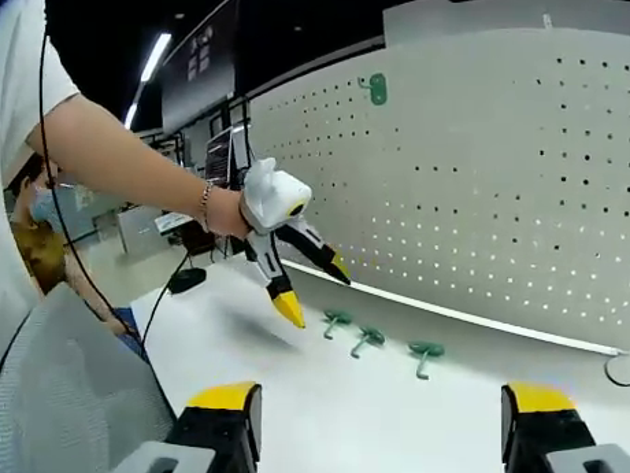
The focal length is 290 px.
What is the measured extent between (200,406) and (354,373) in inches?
9.86

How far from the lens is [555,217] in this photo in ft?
0.74

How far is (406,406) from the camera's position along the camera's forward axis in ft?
0.79

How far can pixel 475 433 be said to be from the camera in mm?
183

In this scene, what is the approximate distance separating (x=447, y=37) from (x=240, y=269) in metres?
0.61

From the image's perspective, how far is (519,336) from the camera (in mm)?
284

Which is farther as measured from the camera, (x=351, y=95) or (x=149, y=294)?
(x=149, y=294)

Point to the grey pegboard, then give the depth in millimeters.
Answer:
[510, 176], 255 millimeters

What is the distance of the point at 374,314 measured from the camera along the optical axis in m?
0.41

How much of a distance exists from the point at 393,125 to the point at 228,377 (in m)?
0.39

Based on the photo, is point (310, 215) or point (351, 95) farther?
point (310, 215)

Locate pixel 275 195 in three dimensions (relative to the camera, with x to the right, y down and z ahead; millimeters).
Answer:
(-47, -49, 341)

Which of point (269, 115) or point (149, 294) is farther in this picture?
point (149, 294)

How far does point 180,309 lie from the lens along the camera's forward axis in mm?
520

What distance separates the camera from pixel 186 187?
36.3cm

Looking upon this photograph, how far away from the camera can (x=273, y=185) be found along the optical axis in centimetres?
34.1

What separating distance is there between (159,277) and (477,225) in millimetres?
3258

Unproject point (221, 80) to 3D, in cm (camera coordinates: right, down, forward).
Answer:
(-28.8, -44.0, 71.3)
